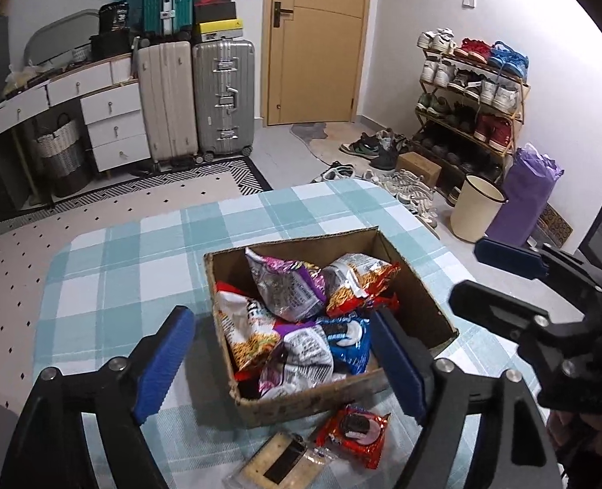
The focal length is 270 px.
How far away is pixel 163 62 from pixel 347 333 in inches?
57.95

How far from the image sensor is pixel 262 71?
5.595ft

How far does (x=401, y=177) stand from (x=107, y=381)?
1.511 m

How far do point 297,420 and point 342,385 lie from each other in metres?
0.109

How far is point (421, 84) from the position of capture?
54.11 inches

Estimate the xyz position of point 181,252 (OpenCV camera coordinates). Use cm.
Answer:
(-18.3, 1.3, 38.1)

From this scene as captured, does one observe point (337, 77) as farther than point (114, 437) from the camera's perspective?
Yes

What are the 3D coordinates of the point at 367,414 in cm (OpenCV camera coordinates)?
(6.8, 16.5, 21.5)

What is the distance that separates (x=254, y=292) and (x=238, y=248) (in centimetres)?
6.6

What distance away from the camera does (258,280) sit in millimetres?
248

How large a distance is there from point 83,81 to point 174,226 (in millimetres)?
1277

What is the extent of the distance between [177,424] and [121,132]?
1.518 meters

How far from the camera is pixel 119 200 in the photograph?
1.169 m

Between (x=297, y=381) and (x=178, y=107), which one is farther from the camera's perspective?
(x=178, y=107)

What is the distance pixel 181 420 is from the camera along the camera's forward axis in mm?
210

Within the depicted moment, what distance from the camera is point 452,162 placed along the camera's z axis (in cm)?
133.5

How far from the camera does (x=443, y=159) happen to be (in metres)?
1.380

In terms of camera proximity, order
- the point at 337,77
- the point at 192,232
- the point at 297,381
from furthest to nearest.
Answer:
the point at 337,77, the point at 192,232, the point at 297,381

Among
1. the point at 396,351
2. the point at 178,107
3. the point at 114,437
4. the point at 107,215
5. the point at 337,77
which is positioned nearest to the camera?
the point at 114,437

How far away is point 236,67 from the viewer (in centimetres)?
118.1

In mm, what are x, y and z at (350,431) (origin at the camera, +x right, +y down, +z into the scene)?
(50, 174, 200)

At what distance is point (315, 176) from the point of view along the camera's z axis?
1.483 m

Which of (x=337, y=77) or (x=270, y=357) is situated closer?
(x=270, y=357)
